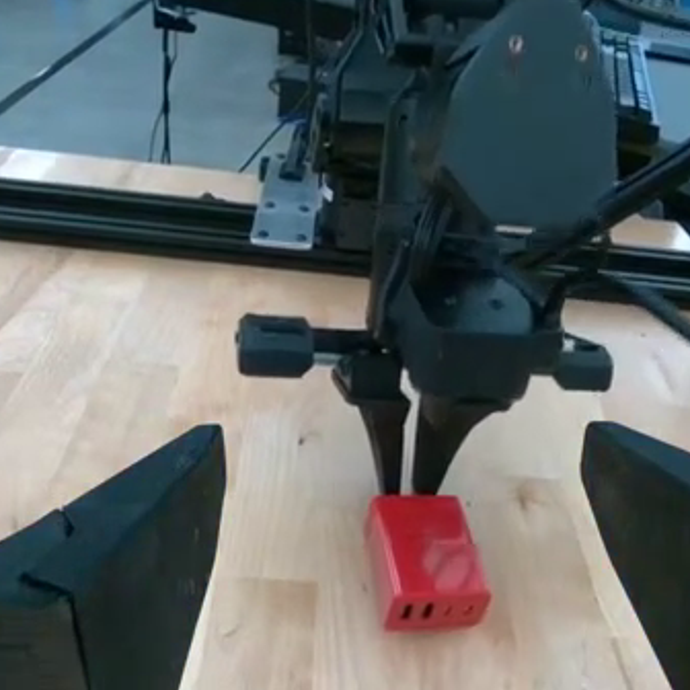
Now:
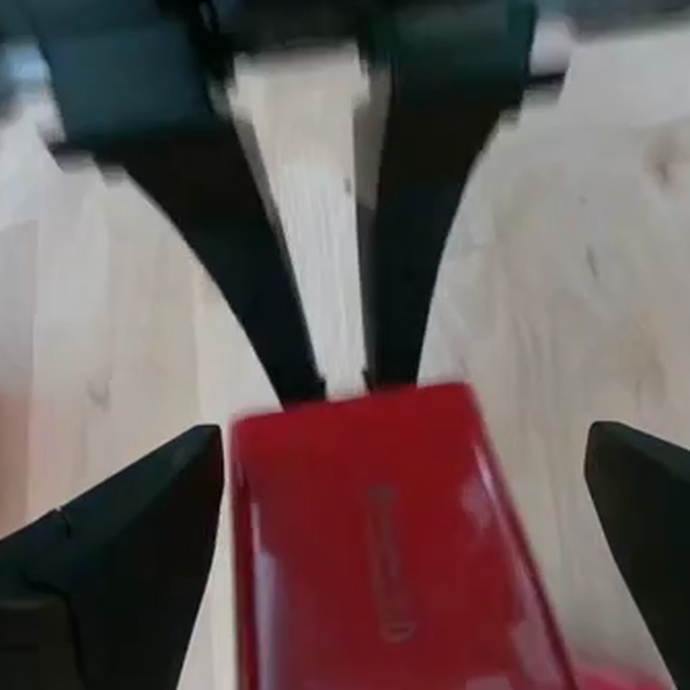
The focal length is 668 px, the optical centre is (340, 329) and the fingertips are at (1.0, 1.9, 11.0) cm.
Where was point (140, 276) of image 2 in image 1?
[101, 449]
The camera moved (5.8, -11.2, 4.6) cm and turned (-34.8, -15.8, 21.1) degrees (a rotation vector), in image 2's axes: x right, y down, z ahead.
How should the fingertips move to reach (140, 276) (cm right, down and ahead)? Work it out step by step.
Same point in image 1: (101, 449)
Lens distortion: small
Without the rotation = (101, 449) rotated by (34.8, 15.8, -21.1) degrees = (271, 82)
Parallax in y = 82 - 276 = -194 px
Pixels from centre = 82 - 329 = -247 px
Depth = (focal length * move down - pixels from centre * move ahead) / parallax = (668 * (-11.2) - (-247) * 4.6) / (-194) = (-7481.6 - (-1136.2)) / (-194) = -6345.4 / (-194) = 32.7 cm
Right of the camera = (x - centre x) * depth / focal length = (140 - 340) * 32.7 / 668 = -9.8 cm
Down from the camera = (y - centre y) * depth / focal length = (276 - 329) * 32.7 / 668 = -2.6 cm
Offset = (right, down, depth) - fingertips = (-9.8, -2.6, 32.7) - (1.0, 1.9, 11.0) = (-10.8, -4.5, 21.7) cm
Would the fingertips close on that exact spot? no
